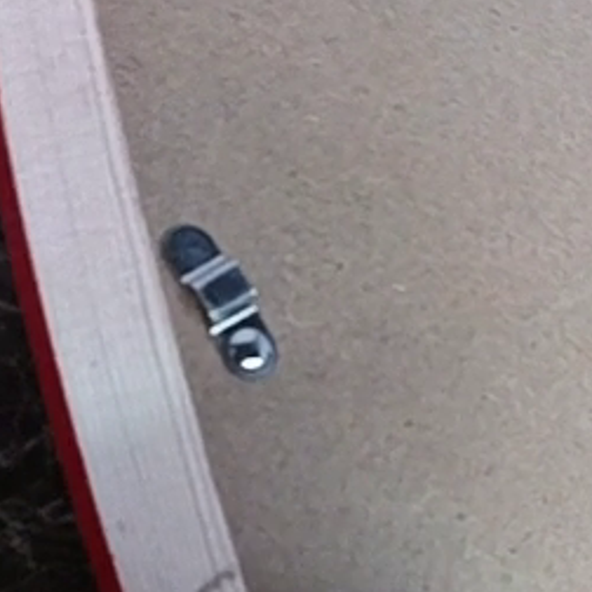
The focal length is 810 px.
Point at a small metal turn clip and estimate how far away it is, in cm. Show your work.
Pixel: (219, 297)
Opposite edges: (182, 227), (266, 374)
Span in pixels = √((266 - 182)² + (374 - 227)²) = 169 px
Real span ≈ 2.5 cm
Distance = focal length · real span / span in pixels = 810 · 2.5 / 169 = 12.0 cm
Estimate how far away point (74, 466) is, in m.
0.100
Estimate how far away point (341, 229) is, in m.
0.125
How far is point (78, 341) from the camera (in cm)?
10.0
